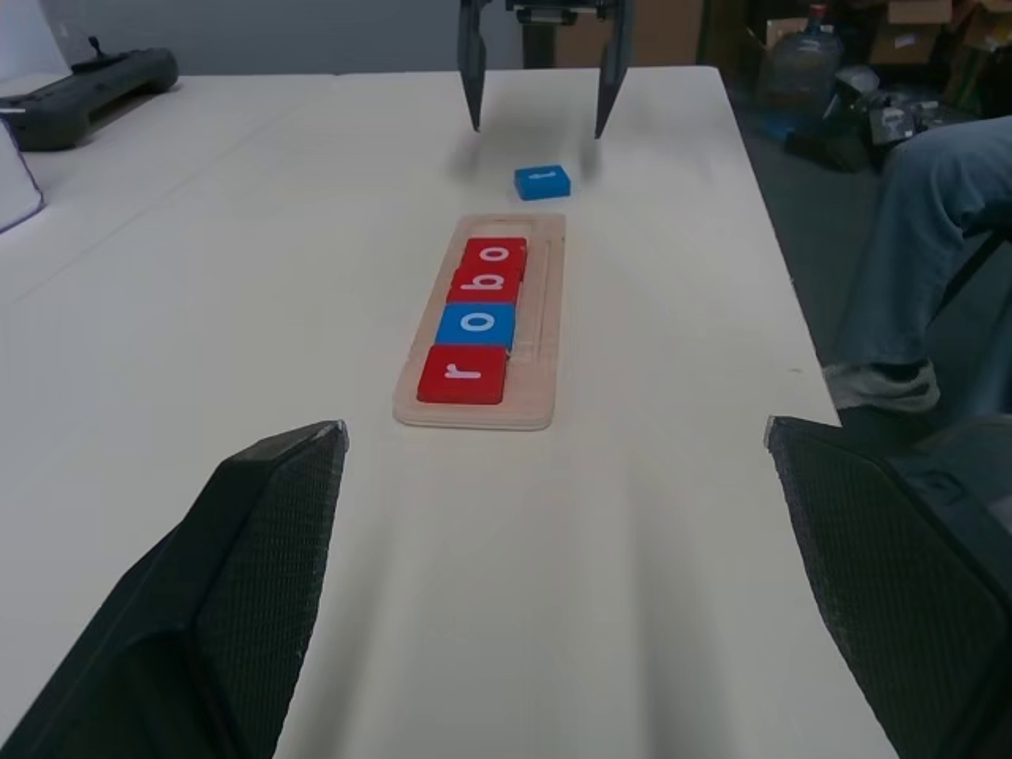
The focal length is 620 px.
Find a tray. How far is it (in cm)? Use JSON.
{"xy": [473, 415], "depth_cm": 23.7}
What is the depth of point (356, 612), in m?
0.180
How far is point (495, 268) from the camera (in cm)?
31.6
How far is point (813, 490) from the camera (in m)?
0.089
